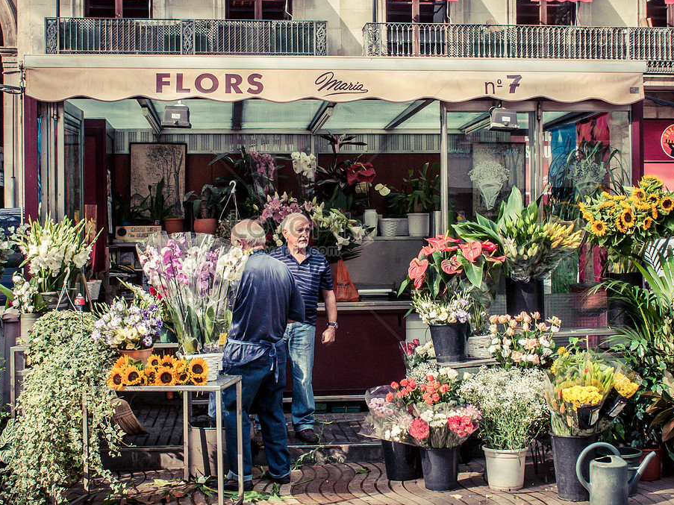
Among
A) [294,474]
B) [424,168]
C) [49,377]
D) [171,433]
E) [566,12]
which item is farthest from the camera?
[566,12]

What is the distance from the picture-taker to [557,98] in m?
5.86

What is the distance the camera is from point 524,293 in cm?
535

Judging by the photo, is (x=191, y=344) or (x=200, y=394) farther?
(x=200, y=394)

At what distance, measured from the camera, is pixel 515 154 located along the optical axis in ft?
21.3

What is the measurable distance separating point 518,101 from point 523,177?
69 centimetres

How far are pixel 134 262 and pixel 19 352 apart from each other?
307cm

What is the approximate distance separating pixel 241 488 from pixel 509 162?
3.85 m

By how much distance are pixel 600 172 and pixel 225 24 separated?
462 inches

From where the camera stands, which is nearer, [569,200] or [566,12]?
[569,200]

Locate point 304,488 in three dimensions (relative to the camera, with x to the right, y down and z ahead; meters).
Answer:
(-0.22, 1.57, 4.68)

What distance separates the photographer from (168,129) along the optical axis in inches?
321

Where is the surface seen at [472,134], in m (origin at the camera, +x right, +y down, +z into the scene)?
(1.24, -1.08, 6.46)

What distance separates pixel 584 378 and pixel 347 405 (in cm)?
274

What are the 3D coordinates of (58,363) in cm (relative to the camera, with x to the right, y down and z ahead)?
(-162, 65, 399)

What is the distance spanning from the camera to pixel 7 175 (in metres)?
14.9

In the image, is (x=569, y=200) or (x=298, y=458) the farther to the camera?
(x=569, y=200)

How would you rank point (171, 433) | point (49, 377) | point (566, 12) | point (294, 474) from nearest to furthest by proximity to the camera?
point (49, 377) → point (294, 474) → point (171, 433) → point (566, 12)

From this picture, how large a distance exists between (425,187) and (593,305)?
8.09ft

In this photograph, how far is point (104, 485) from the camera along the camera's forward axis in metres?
4.70

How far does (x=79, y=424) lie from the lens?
4.07 meters

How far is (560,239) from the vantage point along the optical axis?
17.3 feet

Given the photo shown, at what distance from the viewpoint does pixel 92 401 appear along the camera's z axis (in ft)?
13.1
